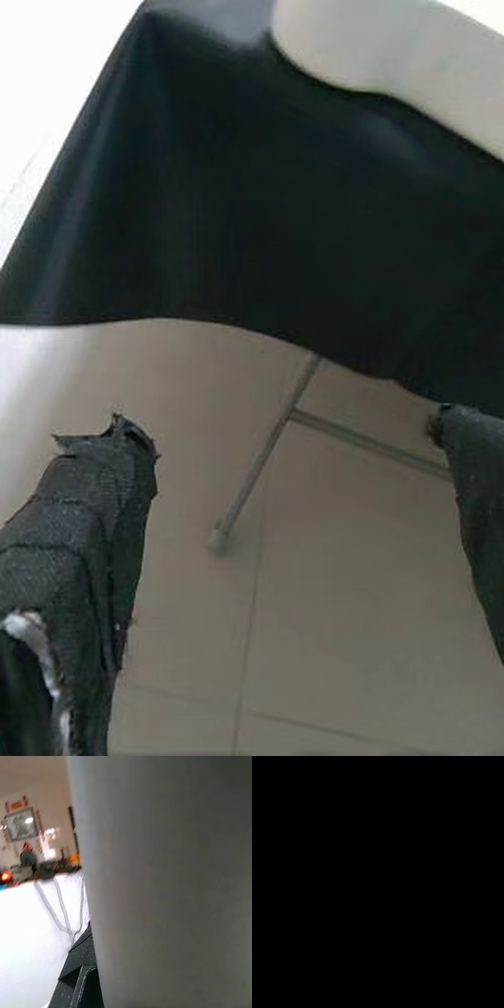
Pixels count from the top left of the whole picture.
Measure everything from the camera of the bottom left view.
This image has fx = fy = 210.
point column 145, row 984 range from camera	6 centimeters
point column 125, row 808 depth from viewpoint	5 centimeters
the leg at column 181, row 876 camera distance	5 centimeters
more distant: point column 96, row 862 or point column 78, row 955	Point column 78, row 955
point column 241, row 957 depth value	5 centimeters
